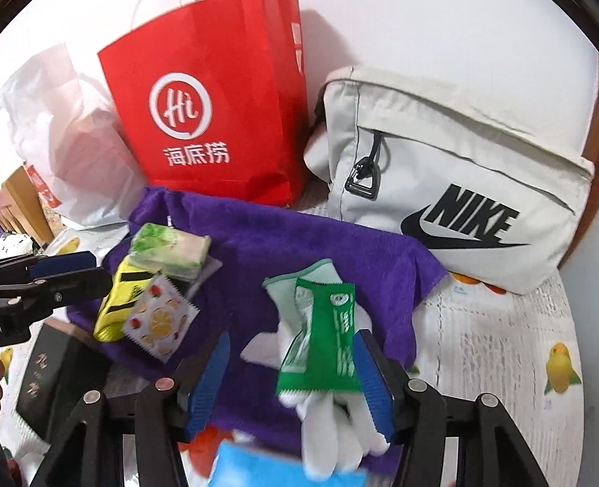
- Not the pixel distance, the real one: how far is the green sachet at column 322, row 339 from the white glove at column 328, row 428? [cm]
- 6.1 centimeters
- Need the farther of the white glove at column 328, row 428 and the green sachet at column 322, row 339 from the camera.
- the green sachet
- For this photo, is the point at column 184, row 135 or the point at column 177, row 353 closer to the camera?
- the point at column 177, row 353
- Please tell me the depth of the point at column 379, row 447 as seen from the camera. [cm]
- 10.7 centimeters
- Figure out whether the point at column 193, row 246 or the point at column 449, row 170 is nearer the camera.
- the point at column 449, row 170
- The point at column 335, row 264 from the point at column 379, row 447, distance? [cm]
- 17.6 centimeters
